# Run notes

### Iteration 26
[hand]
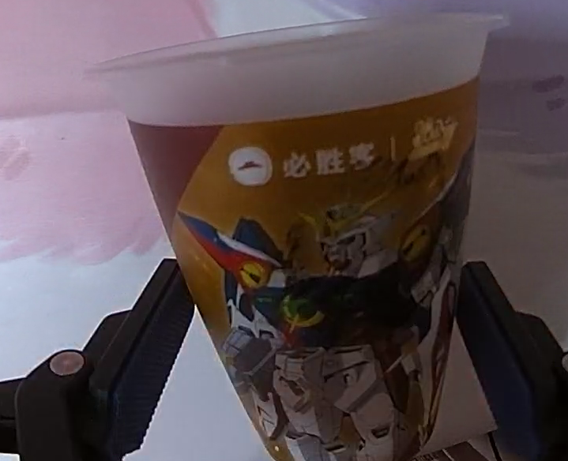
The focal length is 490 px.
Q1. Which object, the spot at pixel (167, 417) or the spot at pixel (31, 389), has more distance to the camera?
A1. The more distant is the spot at pixel (167, 417).

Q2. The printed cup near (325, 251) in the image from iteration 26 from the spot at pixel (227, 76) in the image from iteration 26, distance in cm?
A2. It comes to 3.2 centimeters.


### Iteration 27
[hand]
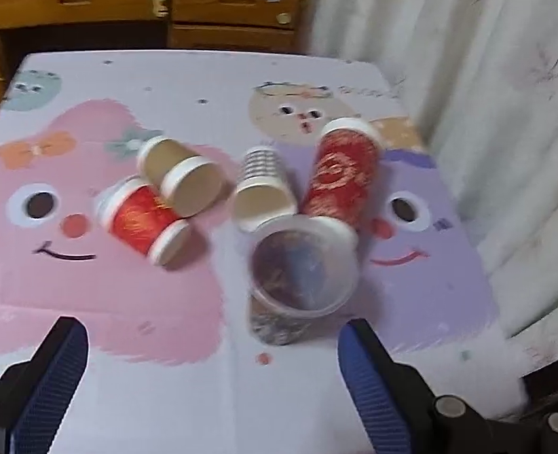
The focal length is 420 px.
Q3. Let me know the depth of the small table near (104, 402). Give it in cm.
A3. Approximately 35.0 centimeters.

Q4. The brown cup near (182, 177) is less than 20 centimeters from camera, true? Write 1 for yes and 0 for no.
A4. 0

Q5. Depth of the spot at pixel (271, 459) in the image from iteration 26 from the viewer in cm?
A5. Estimated at 19.1 centimeters.

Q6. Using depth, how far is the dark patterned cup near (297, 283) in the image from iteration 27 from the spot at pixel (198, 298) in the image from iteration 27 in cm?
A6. approx 10.8 centimeters

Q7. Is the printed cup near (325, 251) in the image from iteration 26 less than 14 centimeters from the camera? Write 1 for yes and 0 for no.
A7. 1

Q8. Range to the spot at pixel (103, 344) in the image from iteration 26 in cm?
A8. 8.9 centimeters from the camera.

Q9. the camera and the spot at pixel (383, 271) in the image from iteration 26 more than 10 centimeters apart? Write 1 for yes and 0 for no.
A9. 0

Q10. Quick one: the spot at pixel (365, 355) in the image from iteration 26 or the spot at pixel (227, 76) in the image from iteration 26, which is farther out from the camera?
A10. The spot at pixel (365, 355) in the image from iteration 26 is farther.

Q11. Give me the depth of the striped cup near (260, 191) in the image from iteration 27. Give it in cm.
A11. It's about 46.4 centimeters away.

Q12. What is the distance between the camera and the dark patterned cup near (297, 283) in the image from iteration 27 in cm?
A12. Roughly 42.3 centimeters.

